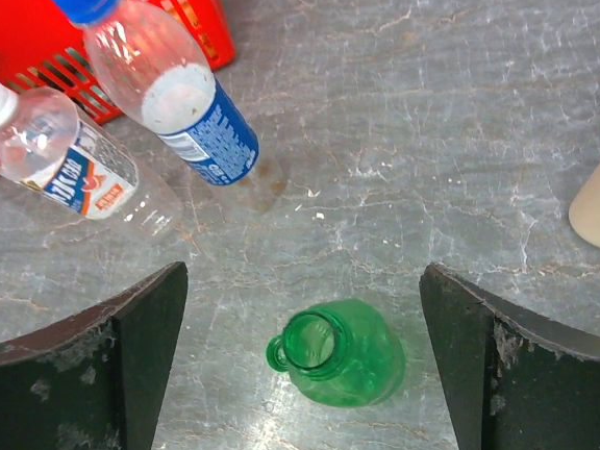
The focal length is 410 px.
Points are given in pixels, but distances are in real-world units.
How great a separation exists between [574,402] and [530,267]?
10.72 inches

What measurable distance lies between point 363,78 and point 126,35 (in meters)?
0.257

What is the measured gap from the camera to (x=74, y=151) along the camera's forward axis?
0.946ft

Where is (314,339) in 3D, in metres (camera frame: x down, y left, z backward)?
(0.048, -0.006, -0.171)

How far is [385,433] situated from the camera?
291 mm

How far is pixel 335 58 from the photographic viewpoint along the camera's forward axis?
1.429 feet

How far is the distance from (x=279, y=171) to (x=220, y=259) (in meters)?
0.100

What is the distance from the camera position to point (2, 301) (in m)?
0.448

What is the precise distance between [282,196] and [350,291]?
11.4 centimetres

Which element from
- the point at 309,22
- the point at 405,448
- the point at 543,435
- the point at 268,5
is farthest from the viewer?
the point at 268,5

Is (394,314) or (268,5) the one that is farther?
(268,5)

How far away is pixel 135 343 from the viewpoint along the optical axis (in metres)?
0.107

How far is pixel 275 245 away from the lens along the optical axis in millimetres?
374

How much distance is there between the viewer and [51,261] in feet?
1.470

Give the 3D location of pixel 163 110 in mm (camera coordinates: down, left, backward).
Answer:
(-69, 83, -249)

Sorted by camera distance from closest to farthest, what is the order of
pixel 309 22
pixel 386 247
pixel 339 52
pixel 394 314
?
pixel 394 314 → pixel 386 247 → pixel 339 52 → pixel 309 22

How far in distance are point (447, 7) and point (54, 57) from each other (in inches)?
15.76

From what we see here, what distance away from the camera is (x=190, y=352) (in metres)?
0.360

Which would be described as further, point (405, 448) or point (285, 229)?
point (285, 229)

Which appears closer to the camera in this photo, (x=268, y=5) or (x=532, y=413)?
(x=532, y=413)

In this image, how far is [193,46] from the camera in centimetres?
24.9

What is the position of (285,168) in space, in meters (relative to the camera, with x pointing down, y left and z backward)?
(-0.056, 0.014, -0.402)

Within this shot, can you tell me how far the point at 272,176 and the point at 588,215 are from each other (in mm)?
245
